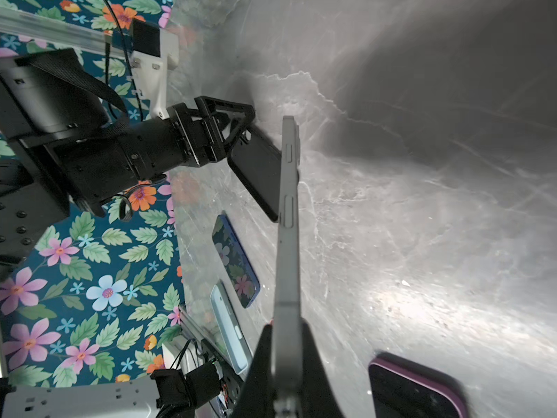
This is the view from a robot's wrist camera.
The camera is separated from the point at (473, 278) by one hundred forty-nine millimetres.
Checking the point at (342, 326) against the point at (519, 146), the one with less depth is the point at (519, 146).
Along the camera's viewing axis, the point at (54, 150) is one hundred ninety millimetres out.
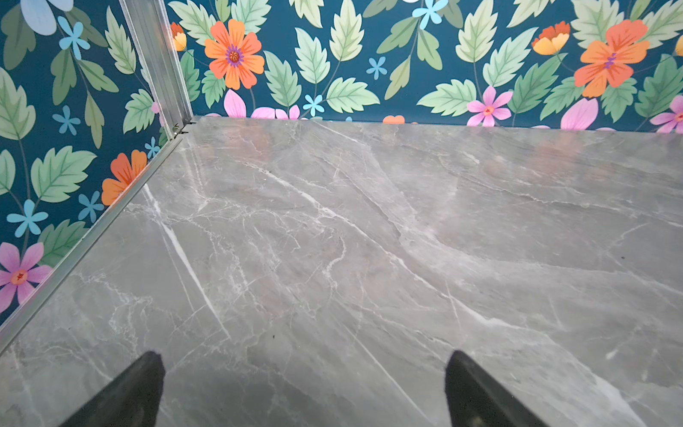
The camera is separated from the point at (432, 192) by three hundred eleven millimetres.
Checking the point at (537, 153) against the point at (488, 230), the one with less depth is the point at (488, 230).
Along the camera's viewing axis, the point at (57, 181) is two hundred sixty-five millimetres out.
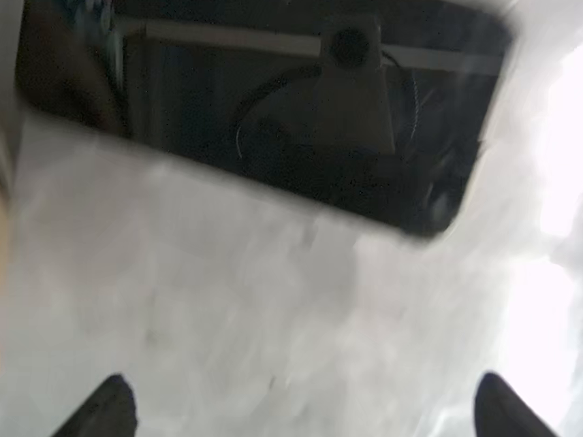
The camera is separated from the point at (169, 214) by one hundred sixty-one millimetres.
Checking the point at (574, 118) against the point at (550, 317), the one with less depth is the point at (574, 118).
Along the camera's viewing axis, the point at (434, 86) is one hundred thirty-four millimetres out.
